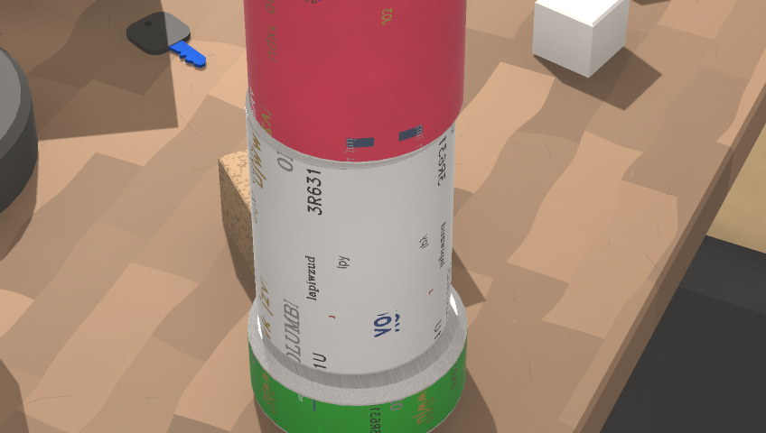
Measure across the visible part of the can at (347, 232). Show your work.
Real size: about 7.2 cm
Endpoints: (252, 230), (451, 236)
Size in pixels = sqrt((451 - 252)^2 + (236 - 230)^2) = 199 px
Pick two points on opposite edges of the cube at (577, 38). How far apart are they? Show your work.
Real size: about 4.4 cm
Endpoints: (533, 38), (625, 38)
Size in pixels = 625 - 533 = 92 px
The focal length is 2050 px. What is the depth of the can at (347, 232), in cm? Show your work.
Distance from the camera = focal length * real size / size in pixels = 2050 * 7.2 / 199 = 74.2 cm
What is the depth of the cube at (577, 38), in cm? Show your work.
Distance from the camera = focal length * real size / size in pixels = 2050 * 4.4 / 92 = 98.0 cm
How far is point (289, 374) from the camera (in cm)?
76.8
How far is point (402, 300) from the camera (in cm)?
74.2
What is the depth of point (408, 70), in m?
0.661
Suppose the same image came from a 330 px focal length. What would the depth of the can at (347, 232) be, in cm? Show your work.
Distance from the camera = focal length * real size / size in pixels = 330 * 7.2 / 199 = 11.9 cm
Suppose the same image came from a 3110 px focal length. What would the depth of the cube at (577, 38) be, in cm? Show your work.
Distance from the camera = focal length * real size / size in pixels = 3110 * 4.4 / 92 = 148.7 cm
